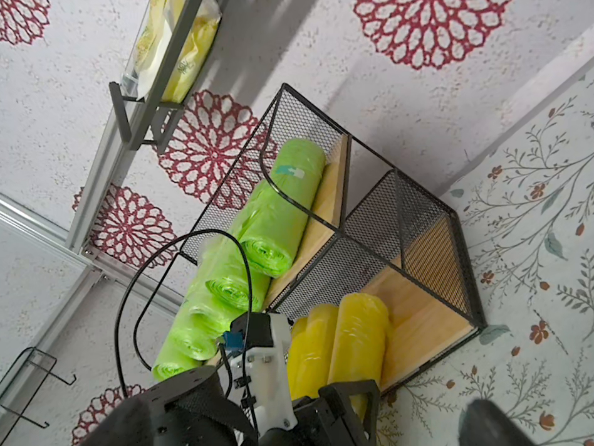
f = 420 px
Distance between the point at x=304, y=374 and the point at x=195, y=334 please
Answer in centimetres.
around 13.4 cm

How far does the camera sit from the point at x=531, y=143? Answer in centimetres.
around 43.8 cm

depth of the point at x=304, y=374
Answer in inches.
around 19.6 in

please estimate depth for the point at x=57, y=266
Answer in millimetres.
around 851 mm

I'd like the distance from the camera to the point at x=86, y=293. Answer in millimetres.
around 846 mm

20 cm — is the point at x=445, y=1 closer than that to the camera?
no

